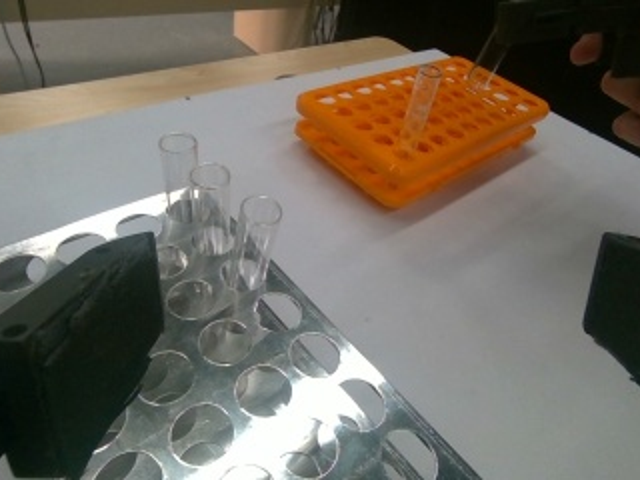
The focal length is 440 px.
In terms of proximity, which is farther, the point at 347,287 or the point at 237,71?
the point at 237,71

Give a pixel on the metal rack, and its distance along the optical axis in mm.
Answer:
[305, 421], 141 mm

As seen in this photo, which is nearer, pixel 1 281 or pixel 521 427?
pixel 1 281

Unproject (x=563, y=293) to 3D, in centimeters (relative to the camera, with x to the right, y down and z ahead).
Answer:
(17.7, 3.9, 31.1)

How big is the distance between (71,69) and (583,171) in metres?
1.890

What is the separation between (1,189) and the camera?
0.294 metres

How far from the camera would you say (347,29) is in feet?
5.033

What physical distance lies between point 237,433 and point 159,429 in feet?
0.077

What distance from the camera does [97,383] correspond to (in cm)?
6.8

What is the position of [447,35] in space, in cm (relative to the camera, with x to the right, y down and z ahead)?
(37.6, -60.7, 127.3)

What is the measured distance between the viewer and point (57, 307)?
62 millimetres

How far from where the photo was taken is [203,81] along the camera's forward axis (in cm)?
49.2

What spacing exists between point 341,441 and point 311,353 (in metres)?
0.033

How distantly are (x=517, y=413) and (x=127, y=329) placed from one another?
0.230m

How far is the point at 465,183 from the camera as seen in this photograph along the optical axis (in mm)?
392

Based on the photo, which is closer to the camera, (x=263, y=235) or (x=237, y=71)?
(x=263, y=235)

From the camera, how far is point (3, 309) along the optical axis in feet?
0.502

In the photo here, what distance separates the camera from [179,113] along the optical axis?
396 millimetres
